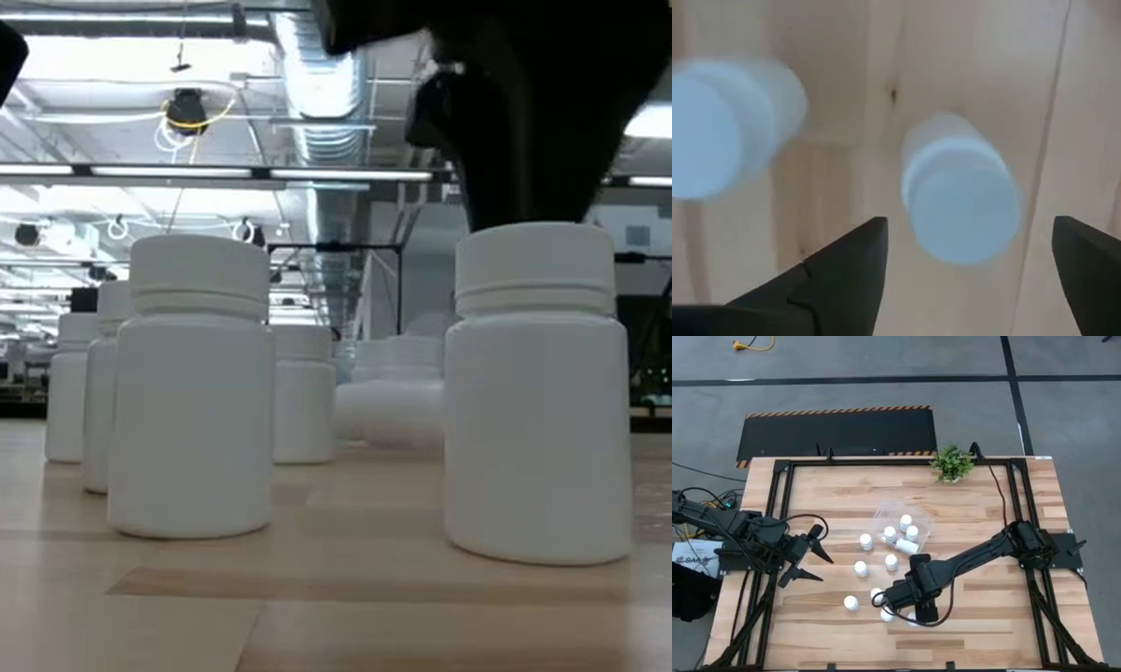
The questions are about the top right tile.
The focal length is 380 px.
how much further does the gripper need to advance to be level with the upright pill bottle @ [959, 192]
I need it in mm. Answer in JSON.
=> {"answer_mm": 10}
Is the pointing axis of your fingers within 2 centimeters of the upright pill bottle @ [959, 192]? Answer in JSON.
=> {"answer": true}
